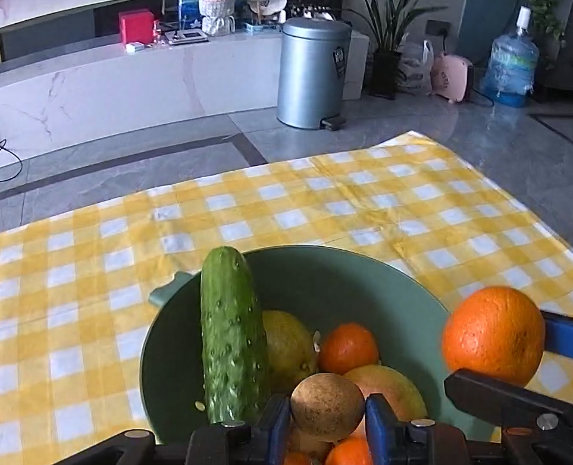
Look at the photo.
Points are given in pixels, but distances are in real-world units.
Prompt: Distance from the spot at pixel [557, 371] to the spot at pixel [150, 44]? Roughly is fine.
Response: 164 centimeters

Prompt: Find the distance between the yellow-green fruit @ [292, 343] and the camera. Roughly is fine.
Response: 27 centimeters

Prompt: what is the distance from camera to the metal bin @ [316, 72] minus the distance to the cucumber @ [232, 340]
Roughly is fine.
Response: 128 centimeters

Prompt: Of the small round brown fruit @ [328, 404] and the green bowl @ [331, 275], which one is farther from the camera?
Response: the green bowl

Prompt: What distance is the spot at pixel [346, 88] from the camera at? Roughly is fine.
Response: 188 centimeters

